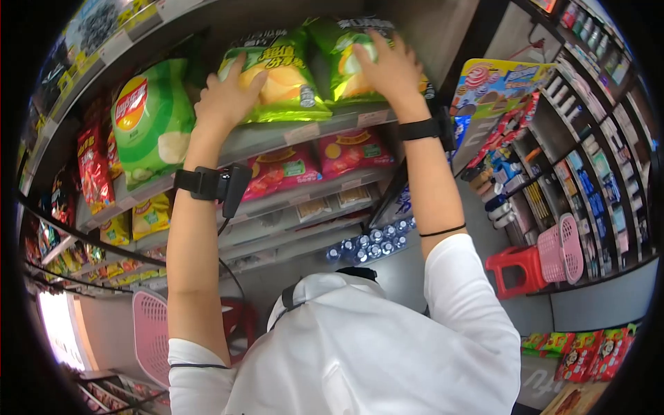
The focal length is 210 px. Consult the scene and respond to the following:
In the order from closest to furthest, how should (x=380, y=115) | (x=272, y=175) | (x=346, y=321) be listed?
1. (x=346, y=321)
2. (x=380, y=115)
3. (x=272, y=175)

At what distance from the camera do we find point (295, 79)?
27.8 cm

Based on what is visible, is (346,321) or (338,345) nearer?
(338,345)

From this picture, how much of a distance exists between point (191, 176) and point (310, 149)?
1.280ft

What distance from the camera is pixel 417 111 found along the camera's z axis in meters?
0.259

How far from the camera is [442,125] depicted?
267 mm

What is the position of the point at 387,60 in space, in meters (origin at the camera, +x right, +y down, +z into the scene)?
(0.068, -0.201, 0.256)

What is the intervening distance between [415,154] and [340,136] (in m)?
0.292

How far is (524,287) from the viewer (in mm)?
958

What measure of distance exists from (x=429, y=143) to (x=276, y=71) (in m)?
0.243

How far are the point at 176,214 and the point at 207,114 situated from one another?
126 mm

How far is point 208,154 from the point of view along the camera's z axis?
0.668 feet

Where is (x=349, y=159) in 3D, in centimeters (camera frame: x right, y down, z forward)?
(2.2, -10.1, 53.0)

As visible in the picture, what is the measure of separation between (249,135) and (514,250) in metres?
2.054

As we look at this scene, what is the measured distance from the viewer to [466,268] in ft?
0.680

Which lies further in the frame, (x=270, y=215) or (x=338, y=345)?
(x=270, y=215)

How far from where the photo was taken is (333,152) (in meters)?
0.520

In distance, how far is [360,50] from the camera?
10.35 inches

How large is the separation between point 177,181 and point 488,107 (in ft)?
1.656

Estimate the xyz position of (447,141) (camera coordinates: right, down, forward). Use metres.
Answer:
(0.155, -0.084, 0.274)

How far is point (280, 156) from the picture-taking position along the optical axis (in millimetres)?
487

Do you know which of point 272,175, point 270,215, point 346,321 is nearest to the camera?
point 346,321
